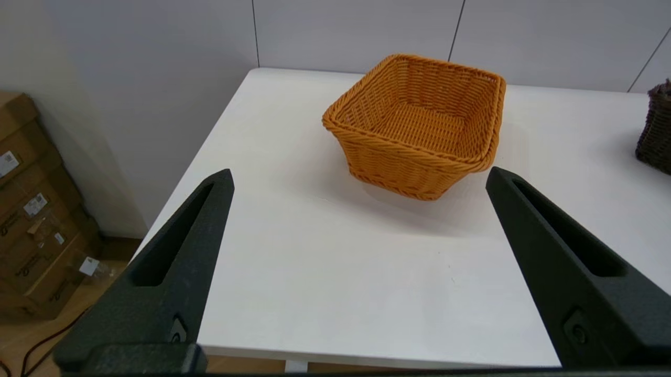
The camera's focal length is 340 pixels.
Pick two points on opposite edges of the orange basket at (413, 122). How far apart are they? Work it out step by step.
Actual size ≈ 20.1 cm
Edges: (330, 106), (497, 145)
Apparent size = √((497 - 330)² + (145 - 106)²) = 171 px
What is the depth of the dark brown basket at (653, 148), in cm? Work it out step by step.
Actual size ≈ 11.8 cm
Edges: (653, 88), (653, 166)
Apparent size = 166 - 88 = 78 px
Distance from the camera = focal length · actual size / apparent size = 340 · 11.8 / 78 = 51.4 cm
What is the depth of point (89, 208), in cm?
104.8
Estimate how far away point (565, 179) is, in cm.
48.8
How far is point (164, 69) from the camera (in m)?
0.74
